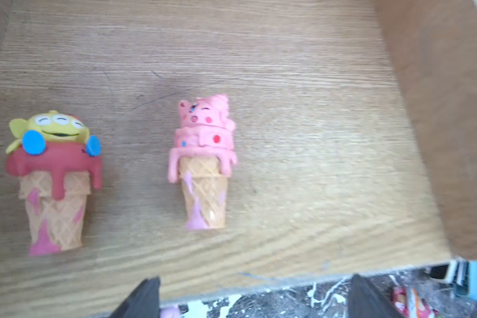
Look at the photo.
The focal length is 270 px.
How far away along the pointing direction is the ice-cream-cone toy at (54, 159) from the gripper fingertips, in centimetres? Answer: Around 5.1 centimetres forward.
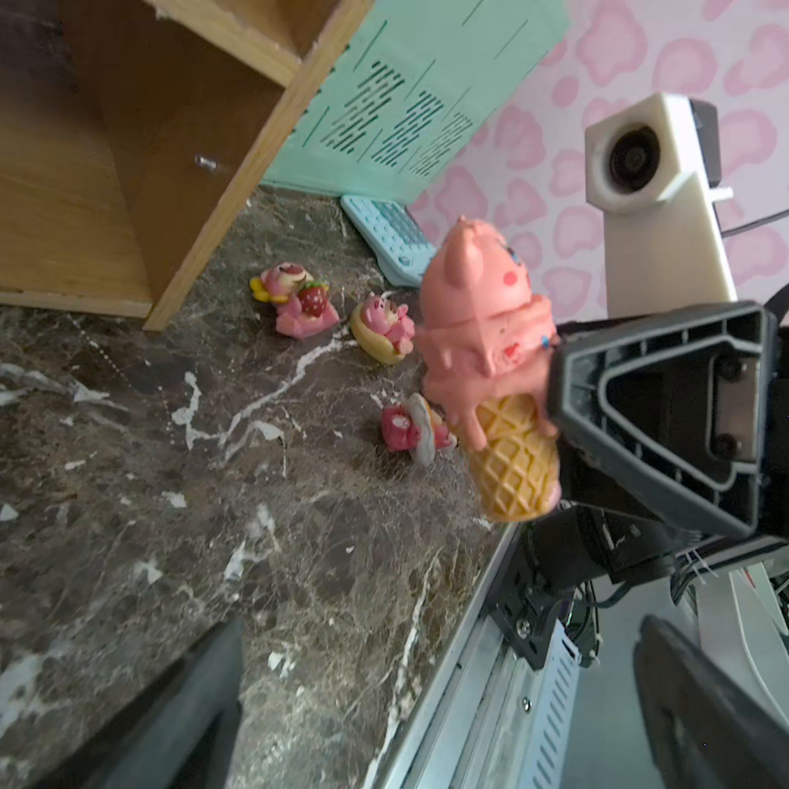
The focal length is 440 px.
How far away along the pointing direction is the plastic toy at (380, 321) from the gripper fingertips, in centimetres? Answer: Around 31.6 centimetres forward.
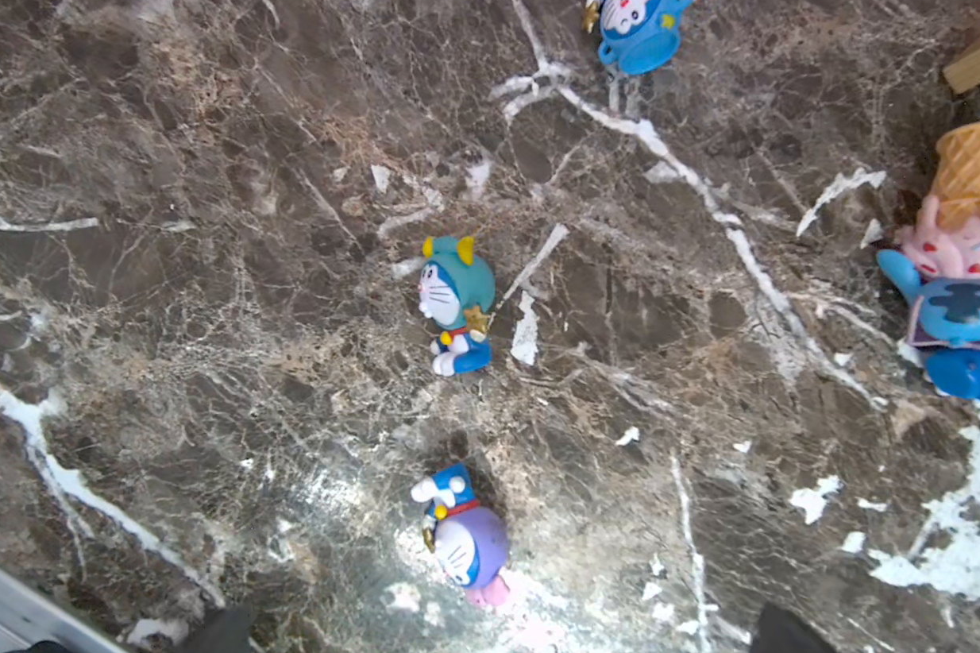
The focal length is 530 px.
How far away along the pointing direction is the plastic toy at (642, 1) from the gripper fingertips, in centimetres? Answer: Around 15.6 centimetres forward.
